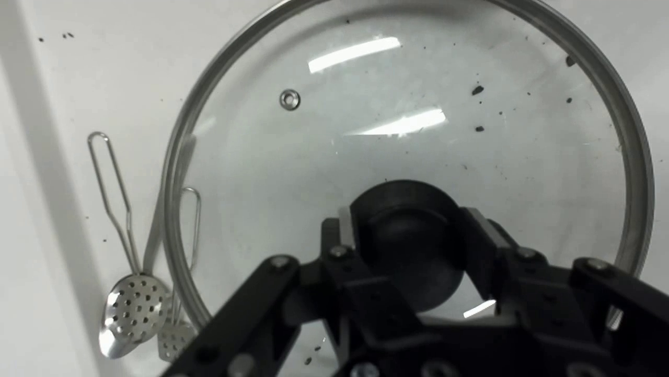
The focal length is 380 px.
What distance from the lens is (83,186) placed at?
0.906 ft

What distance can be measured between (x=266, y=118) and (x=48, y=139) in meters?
0.150

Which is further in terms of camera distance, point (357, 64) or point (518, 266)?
point (357, 64)

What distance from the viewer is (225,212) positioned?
27.4 cm

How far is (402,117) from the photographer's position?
0.247 meters

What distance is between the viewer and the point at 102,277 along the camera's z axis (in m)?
0.292

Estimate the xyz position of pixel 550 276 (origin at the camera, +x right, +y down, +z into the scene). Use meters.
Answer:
(0.065, 0.026, 0.116)

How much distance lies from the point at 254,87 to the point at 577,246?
0.790ft

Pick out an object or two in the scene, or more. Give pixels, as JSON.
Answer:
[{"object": "glass lid", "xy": [293, 173]}]

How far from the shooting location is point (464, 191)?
25.6 cm

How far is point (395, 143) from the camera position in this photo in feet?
0.826

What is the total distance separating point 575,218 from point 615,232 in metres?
0.029

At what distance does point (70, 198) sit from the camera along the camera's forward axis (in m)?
0.273

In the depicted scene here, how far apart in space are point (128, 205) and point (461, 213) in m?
0.233

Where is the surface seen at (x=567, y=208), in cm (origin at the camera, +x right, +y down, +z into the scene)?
(15.4, 1.2, 25.4)

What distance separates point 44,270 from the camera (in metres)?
0.294

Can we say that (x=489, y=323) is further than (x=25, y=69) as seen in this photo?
No

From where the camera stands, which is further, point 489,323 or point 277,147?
point 277,147
